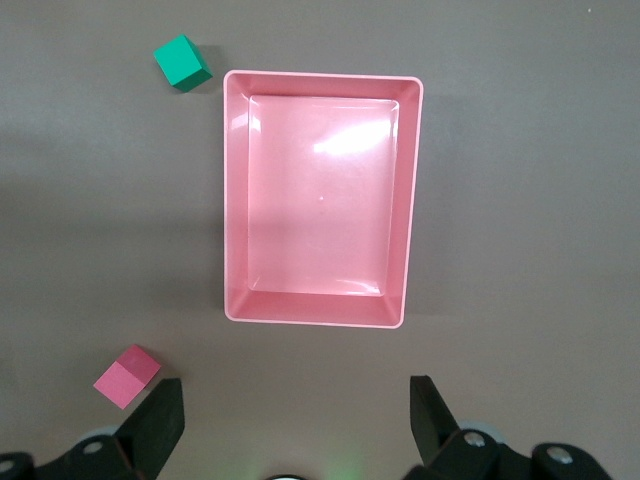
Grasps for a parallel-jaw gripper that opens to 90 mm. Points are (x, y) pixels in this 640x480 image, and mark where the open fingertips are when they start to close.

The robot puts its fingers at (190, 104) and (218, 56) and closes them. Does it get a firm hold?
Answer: No

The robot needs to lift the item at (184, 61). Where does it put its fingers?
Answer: [[170, 88], [201, 43]]

